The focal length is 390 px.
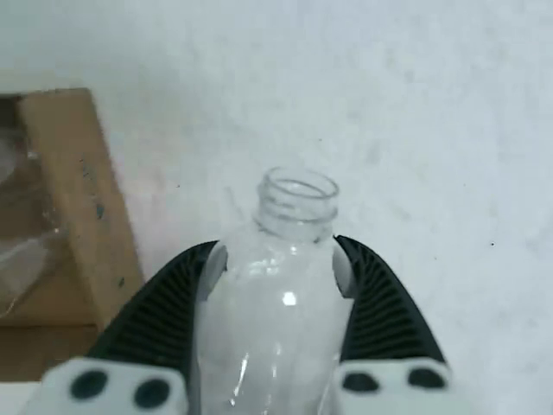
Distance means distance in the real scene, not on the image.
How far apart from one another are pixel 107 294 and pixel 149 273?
1.37 inches

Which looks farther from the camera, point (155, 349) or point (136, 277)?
point (136, 277)

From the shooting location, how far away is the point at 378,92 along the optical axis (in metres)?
0.193

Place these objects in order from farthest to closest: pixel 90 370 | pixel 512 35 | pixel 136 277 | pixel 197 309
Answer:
pixel 136 277
pixel 512 35
pixel 197 309
pixel 90 370

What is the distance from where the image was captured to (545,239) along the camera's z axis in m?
0.215

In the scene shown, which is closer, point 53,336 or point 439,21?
point 439,21

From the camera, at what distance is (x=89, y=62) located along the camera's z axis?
0.661 feet

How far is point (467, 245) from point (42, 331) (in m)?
0.271

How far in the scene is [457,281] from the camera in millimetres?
229

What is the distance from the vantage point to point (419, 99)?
0.193 metres

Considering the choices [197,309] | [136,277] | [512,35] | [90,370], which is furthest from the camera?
[136,277]

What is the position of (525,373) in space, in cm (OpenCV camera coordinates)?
(16.1, 10.9, 24.8)

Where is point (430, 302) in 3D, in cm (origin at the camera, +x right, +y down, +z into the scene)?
(9.5, 6.0, 23.6)

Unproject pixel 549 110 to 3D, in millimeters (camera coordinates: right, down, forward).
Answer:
(134, -44, 189)

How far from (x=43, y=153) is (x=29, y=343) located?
0.488ft

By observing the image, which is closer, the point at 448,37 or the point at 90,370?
the point at 90,370

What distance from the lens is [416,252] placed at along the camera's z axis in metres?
0.225

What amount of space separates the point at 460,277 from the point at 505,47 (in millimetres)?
124

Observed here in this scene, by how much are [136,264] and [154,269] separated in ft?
0.037

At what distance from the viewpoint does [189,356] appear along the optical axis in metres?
0.086

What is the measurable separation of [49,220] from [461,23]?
24.6cm

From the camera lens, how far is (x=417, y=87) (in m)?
0.191

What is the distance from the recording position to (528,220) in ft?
0.694
